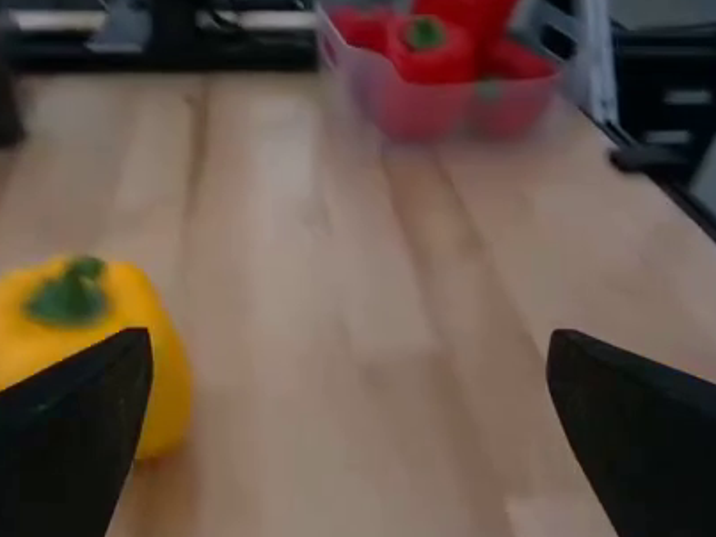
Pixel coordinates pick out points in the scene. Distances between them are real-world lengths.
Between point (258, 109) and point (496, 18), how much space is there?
198mm

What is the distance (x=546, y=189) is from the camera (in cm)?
41.7

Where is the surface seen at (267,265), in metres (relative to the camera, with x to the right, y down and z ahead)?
(-0.053, -0.002, 0.329)

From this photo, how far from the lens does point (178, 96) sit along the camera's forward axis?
1.598 feet

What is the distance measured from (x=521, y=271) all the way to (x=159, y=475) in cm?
22.6

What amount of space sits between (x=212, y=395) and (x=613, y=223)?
281mm

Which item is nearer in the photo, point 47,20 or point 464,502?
point 464,502

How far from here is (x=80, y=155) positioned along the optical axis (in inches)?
15.88

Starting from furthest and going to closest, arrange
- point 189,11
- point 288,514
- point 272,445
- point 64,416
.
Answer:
point 189,11 → point 272,445 → point 288,514 → point 64,416

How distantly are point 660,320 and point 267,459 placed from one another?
222mm

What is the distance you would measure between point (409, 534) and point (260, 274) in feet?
0.52

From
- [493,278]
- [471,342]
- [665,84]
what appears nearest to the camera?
[471,342]

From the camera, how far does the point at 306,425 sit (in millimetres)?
249

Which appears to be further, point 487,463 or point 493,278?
point 493,278

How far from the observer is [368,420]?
0.26 meters

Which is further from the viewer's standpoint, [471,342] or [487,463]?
[471,342]

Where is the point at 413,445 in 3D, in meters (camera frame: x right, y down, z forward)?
(0.023, 0.075, 0.248)

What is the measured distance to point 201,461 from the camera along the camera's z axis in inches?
9.11

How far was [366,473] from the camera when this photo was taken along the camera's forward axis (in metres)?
0.23

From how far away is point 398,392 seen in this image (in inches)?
10.58

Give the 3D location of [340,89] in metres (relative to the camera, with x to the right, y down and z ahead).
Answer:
(-0.016, -0.151, 0.486)

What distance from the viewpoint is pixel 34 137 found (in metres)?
0.42

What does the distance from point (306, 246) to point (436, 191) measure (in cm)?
11.1
